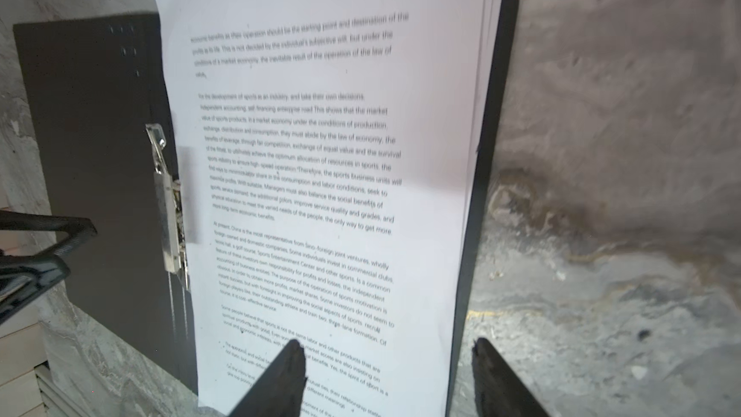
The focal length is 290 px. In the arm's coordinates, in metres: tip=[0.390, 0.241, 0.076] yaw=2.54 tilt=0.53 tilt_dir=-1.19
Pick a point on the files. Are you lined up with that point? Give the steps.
Files: at (316, 162)
Where the gripper would land: (434, 276)
Error right in the image ≈ -0.070 m
Error up in the image ≈ 0.053 m
Image right, in the arm's axes = (cos(yaw), sin(yaw)) = (cos(2.54), sin(2.54)) = (-0.824, 0.566)
Image up, in the arm's axes = (-sin(yaw), cos(yaw)) = (-0.566, -0.824)
Move = error right × image right + error up × image up = -0.070 × (-0.824, 0.566) + 0.053 × (-0.566, -0.824) = (0.028, -0.083) m
Target = tip + move = (0.390, 0.241) + (0.028, -0.083) = (0.418, 0.158) m
Length of the move = √(0.028² + (-0.083)²) = 0.088 m
Lined up (within 0.02 m)? 0.088 ≥ 0.02, so no
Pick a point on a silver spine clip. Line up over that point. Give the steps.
Silver spine clip: at (169, 215)
Where the gripper would land: (434, 276)
Error right in the image ≈ -0.218 m
Error up in the image ≈ 0.006 m
Image right, in the arm's axes = (cos(yaw), sin(yaw)) = (cos(2.54), sin(2.54)) = (-0.824, 0.566)
Image up, in the arm's axes = (-sin(yaw), cos(yaw)) = (-0.566, -0.824)
Move = error right × image right + error up × image up = -0.218 × (-0.824, 0.566) + 0.006 × (-0.566, -0.824) = (0.176, -0.128) m
Target = tip + move = (0.390, 0.241) + (0.176, -0.128) = (0.566, 0.113) m
Length of the move = √(0.176² + (-0.128)²) = 0.218 m
Lined up before moving (within 0.02 m)? 0.218 ≥ 0.02, so no
